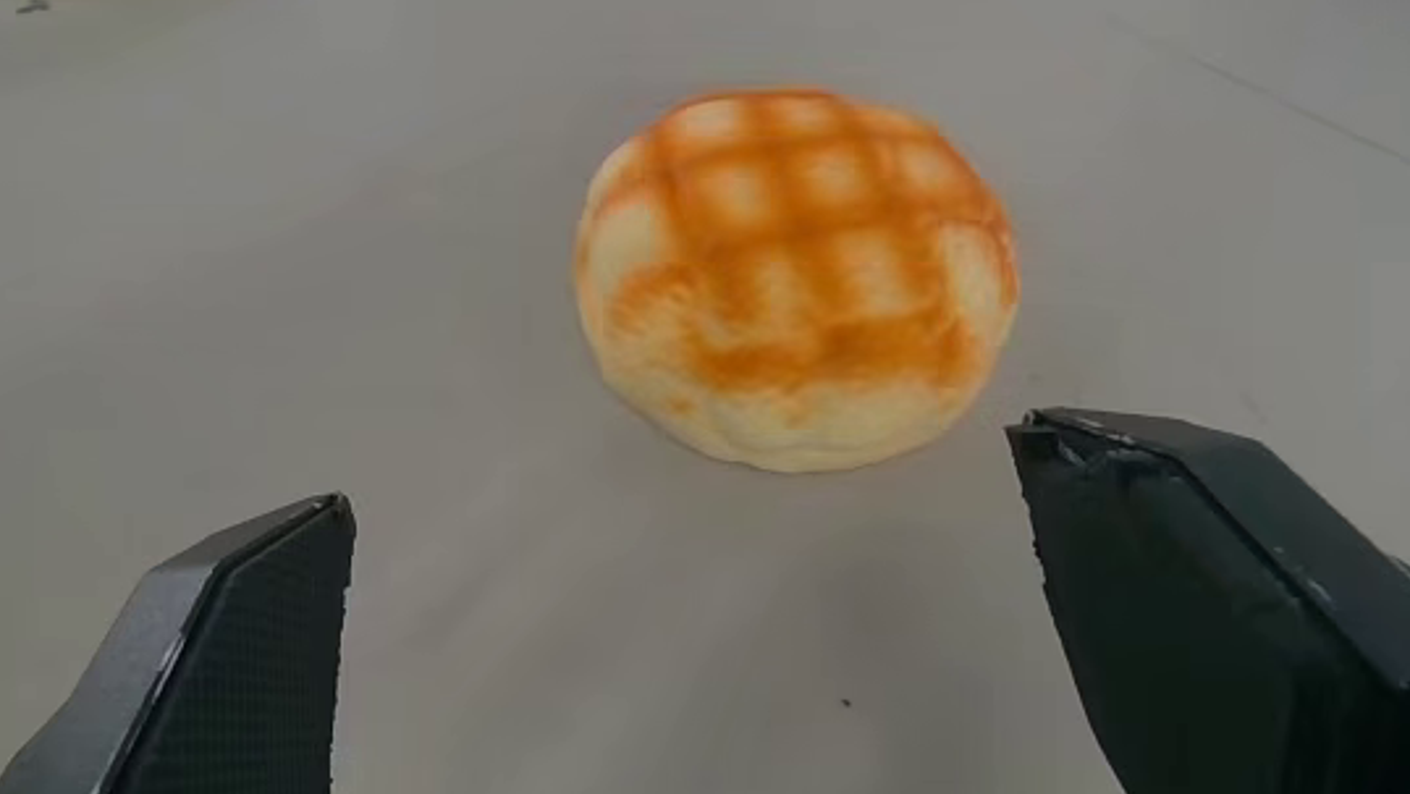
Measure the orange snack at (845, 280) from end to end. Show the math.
True span ~ 8.5 cm
Edges: (575, 280), (1015, 280)
Apparent span = 1015 - 575 = 440 px
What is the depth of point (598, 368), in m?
0.203
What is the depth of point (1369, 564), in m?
0.064
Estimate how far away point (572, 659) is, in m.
0.175
